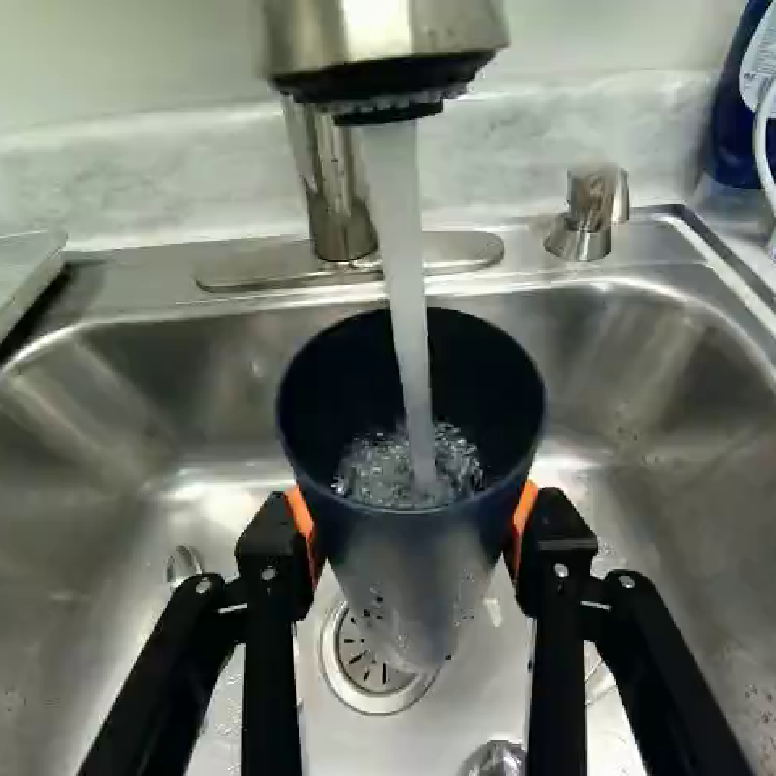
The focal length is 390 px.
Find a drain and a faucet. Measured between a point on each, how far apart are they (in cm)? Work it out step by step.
Drain: pixel (366, 683), depth ≈ 33.3 cm
Faucet: pixel (351, 63), depth ≈ 6.2 cm
Offset in the image plane ≈ 29.8 cm
Depth offset = 33.3 - 6.2 = 27.1 cm
Total distance = √(offset in the image plane² + depth offset²) = √(29.8² + 27.1²) = 40.3 cm
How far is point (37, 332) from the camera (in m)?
0.301
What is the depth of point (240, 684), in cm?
33.2
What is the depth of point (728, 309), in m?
0.272
